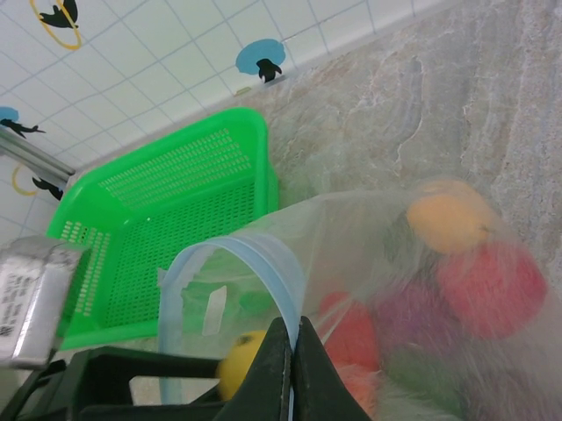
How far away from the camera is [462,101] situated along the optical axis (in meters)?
0.391

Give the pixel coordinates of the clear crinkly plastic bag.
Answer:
(351,219)

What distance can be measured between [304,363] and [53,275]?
0.103m

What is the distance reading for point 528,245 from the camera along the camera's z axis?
294 mm

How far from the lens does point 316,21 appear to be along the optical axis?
531 mm

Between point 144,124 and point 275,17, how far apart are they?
35.5 cm

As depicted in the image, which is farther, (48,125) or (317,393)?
(48,125)

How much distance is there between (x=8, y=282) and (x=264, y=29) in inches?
20.92

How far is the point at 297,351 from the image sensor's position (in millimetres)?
74

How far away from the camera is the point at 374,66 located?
1.590 ft

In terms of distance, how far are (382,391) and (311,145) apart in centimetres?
31.1

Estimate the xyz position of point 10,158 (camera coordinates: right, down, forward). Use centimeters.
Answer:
(-59.6, -11.5, 73.8)

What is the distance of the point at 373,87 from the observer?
466mm

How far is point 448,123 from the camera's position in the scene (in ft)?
1.269

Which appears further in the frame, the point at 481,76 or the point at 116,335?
the point at 481,76

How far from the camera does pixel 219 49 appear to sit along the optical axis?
0.570 meters

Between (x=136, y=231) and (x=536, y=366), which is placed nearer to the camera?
(x=536, y=366)

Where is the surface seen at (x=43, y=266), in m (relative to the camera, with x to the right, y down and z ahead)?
(-0.086, 0.020, 0.121)
